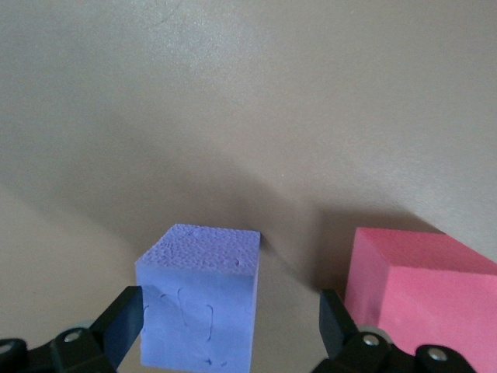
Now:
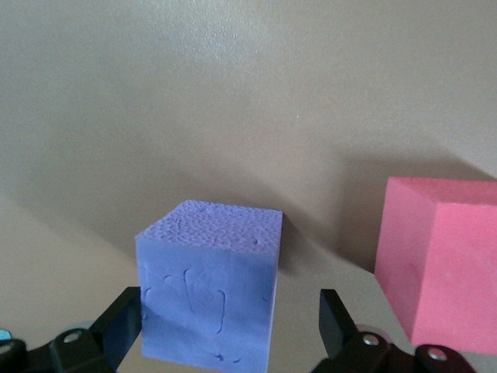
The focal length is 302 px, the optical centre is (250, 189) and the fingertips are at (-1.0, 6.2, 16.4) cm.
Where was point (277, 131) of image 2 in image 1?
[265, 186]
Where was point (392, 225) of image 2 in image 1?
[358, 270]
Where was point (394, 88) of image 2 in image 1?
[361, 155]
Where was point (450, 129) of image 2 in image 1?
[405, 190]
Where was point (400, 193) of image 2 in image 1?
[364, 247]
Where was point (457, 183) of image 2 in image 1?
[410, 236]
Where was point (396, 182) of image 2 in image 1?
[362, 234]
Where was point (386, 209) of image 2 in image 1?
[354, 254]
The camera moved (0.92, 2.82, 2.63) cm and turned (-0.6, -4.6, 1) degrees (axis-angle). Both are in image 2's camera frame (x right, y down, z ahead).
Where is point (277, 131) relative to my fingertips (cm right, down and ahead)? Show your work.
Same point in image 1: (265, 186)
Lens distortion: small
Without the rotation = (265, 186) rotated by (0.6, 4.6, -1) degrees = (289, 182)
Parallax in y = 182 - 131 = 51 px
Pixels from centre = 182 - 189 = -7 px
Depth = (focal length * move down - pixels from centre * move ahead) / parallax = (302 * 2.82 - (-7) * 2.63) / 51 = (851.64 - (-18.41)) / 51 = 870.05 / 51 = 17.1 cm
Right of the camera = (x - centre x) * depth / focal length = (277 - 250) * 17.1 / 302 = 1.5 cm
Down from the camera = (y - centre y) * depth / focal length = (131 - 189) * 17.1 / 302 = -3.3 cm
Offset = (right, down, depth) - fingertips = (1.5, -3.3, 17.1) - (-1.0, 6.2, 16.4) = (2.5, -9.5, 0.7) cm
Between the fingers? no
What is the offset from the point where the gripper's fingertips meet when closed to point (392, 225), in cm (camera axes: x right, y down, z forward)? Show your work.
Same point in image 1: (358, 270)
Lens distortion: small
Without the rotation = (358, 270) rotated by (0.6, 4.6, -1) degrees = (387, 267)
Parallax in y = 267 - 225 = 42 px
Pixels from centre = 267 - 189 = 78 px
Depth = (focal length * move down - pixels from centre * move ahead) / parallax = (302 * 2.82 - 78 * 2.63) / 42 = (851.64 - 205.14) / 42 = 646.5 / 42 = 15.4 cm
Right of the camera = (x - centre x) * depth / focal length = (392 - 250) * 15.4 / 302 = 7.2 cm
Down from the camera = (y - centre y) * depth / focal length = (225 - 189) * 15.4 / 302 = 1.8 cm
Offset = (right, down, depth) - fingertips = (7.2, 1.8, 15.4) - (-1.0, 6.2, 16.4) = (8.2, -4.4, -1.0) cm
Between the fingers? no
